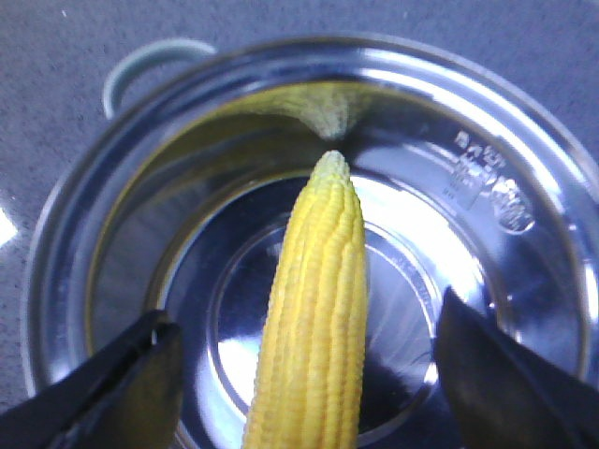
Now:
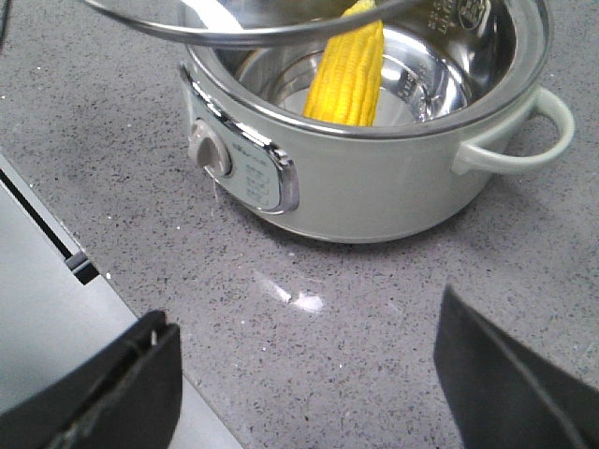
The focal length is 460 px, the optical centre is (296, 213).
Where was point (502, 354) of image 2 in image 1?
on the gripper
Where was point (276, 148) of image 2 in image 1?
out of view
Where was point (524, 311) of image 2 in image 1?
out of view
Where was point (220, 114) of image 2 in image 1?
out of view
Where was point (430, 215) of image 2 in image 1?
out of view
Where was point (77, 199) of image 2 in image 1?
out of view
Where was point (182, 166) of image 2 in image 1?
hidden
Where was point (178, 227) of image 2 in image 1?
out of view
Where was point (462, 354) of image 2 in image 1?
on the gripper
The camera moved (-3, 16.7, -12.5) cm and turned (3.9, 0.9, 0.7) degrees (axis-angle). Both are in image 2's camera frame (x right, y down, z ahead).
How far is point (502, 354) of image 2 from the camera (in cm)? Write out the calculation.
Match in image 1: it moves with the camera, so can't triangulate
Estimated depth ≈ 8.5 cm
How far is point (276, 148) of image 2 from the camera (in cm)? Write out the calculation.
Match in image 1: out of view, so can't triangulate
Estimated depth ≈ 26.0 cm
